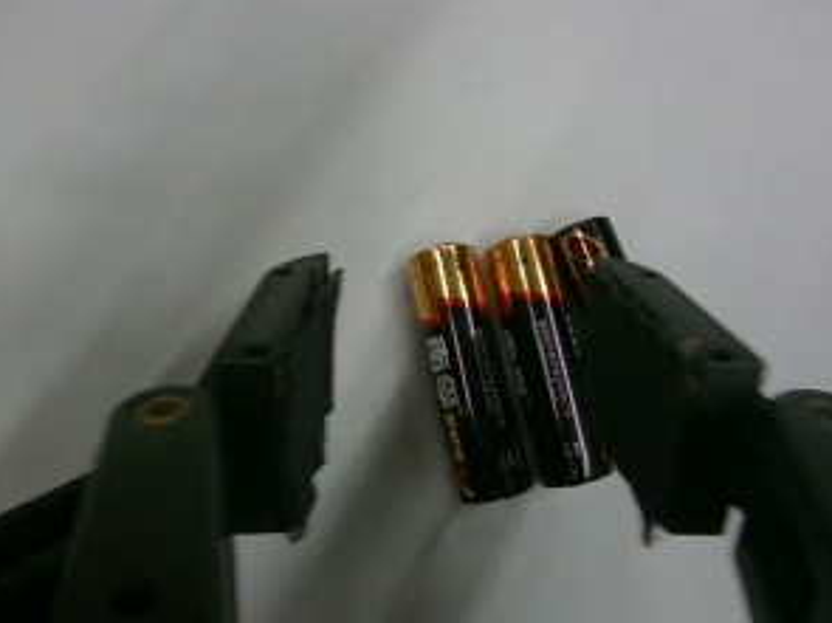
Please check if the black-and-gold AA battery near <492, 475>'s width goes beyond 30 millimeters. No.
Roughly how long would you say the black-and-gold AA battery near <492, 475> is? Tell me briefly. Roughly 49 millimeters.
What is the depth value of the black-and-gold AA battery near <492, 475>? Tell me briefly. 112 millimeters from the camera.
